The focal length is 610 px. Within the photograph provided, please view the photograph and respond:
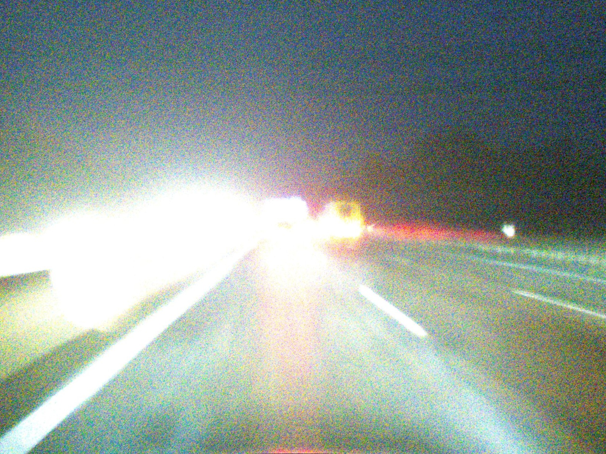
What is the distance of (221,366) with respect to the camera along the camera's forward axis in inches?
264

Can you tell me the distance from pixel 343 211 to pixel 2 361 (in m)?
64.3

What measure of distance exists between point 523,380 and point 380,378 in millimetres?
1487

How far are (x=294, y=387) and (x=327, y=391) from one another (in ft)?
1.12

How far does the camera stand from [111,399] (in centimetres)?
540

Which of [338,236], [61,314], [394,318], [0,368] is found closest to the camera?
[0,368]

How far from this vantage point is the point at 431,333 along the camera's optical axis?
345 inches

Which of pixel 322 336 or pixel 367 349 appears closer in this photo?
pixel 367 349

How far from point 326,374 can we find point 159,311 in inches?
189

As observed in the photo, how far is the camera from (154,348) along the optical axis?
25.2 ft

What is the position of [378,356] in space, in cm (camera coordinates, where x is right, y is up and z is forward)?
(90, -147, 731)

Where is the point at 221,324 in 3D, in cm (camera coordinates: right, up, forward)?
(-127, -145, 950)

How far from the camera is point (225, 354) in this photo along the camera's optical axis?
7327mm

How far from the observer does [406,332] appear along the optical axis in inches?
350

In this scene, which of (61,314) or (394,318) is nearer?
(61,314)

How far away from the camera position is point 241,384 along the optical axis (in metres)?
6.02

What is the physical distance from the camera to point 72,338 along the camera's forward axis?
788 centimetres

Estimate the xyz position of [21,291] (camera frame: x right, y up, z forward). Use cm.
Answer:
(-322, -70, 694)

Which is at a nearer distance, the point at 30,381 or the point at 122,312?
the point at 30,381

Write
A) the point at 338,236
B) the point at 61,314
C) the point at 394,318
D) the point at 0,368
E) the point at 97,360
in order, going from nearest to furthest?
the point at 0,368
the point at 97,360
the point at 61,314
the point at 394,318
the point at 338,236

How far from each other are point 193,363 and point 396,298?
717 centimetres

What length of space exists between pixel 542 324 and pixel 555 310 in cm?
184

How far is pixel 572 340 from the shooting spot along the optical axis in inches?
331
